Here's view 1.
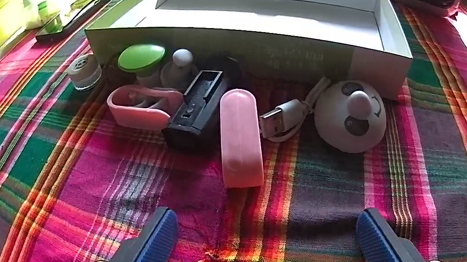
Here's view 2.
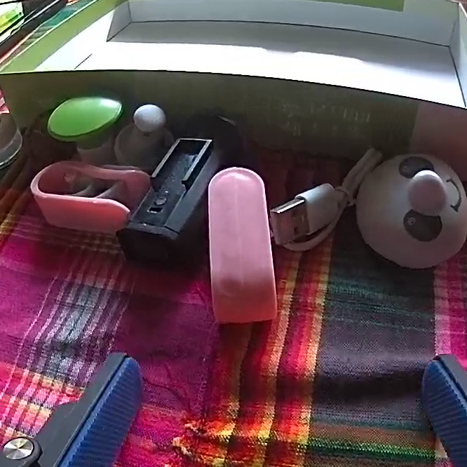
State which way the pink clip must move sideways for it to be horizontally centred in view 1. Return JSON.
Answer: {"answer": "right"}
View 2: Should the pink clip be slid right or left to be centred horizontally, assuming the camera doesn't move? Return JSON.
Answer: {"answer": "right"}
